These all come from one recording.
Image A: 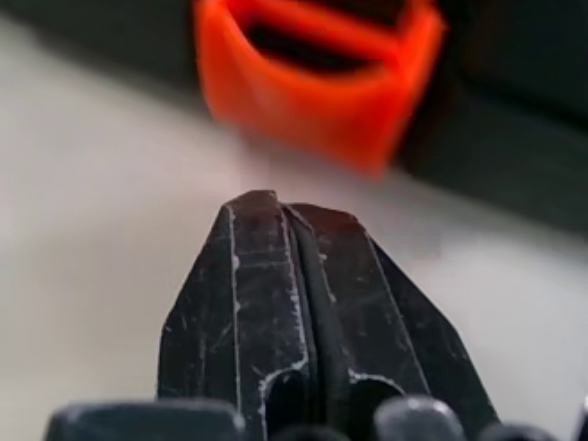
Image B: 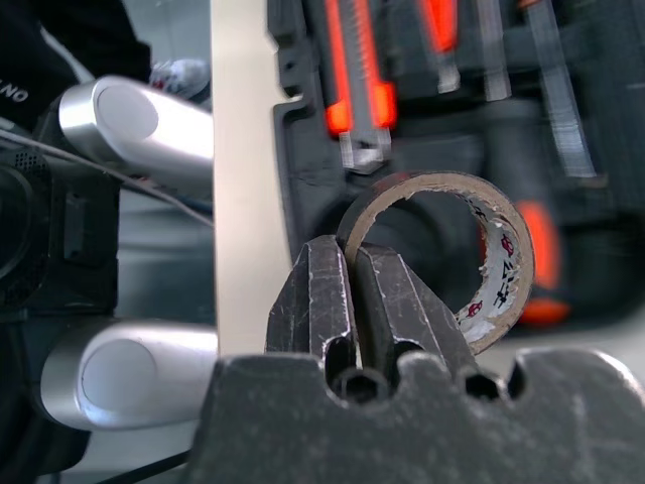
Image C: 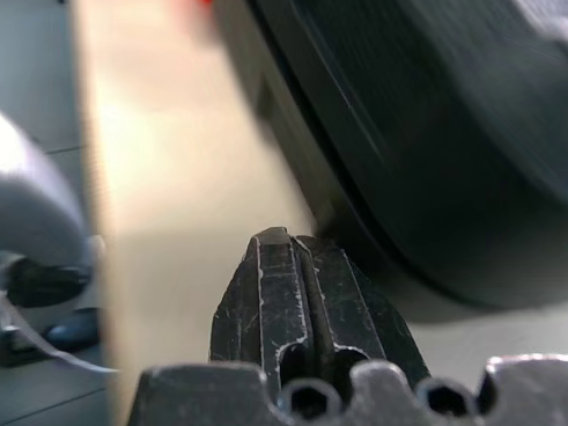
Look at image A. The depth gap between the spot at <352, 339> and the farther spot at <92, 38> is 50 mm.
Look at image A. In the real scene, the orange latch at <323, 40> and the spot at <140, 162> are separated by 41 mm, point to point.
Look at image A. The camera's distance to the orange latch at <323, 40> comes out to 92 mm.
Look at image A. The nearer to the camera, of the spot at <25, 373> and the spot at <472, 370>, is the spot at <472, 370>.
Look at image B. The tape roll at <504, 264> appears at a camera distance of 107 mm.
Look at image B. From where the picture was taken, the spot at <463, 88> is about 171 mm away.
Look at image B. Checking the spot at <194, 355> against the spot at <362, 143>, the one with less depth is the spot at <362, 143>.
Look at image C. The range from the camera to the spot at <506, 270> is 88 mm.
